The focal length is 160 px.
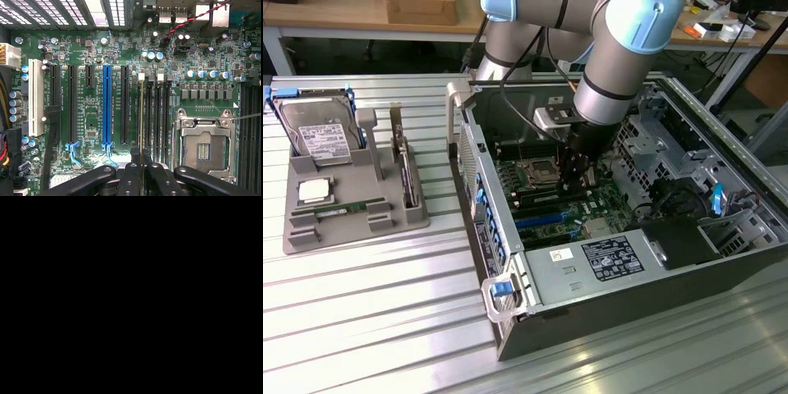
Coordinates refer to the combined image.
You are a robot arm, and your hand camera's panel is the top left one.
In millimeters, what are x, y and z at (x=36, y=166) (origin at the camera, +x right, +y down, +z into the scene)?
(-114, 81, 193)

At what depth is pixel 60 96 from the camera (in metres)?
0.191

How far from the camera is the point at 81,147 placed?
0.633 ft

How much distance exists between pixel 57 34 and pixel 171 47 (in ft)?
0.447

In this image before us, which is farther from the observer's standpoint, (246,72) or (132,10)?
(246,72)

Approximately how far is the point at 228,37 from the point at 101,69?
0.156 m

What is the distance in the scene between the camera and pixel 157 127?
191 mm

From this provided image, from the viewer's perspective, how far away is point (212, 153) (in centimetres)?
19.2

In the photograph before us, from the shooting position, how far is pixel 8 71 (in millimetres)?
184

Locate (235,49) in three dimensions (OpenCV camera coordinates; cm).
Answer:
(12.8, -6.2, 19.1)

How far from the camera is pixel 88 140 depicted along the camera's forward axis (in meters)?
0.193

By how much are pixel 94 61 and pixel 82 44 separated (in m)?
0.025

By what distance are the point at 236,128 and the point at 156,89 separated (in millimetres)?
110

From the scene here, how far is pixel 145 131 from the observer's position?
0.191 metres

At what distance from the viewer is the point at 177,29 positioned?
188 millimetres
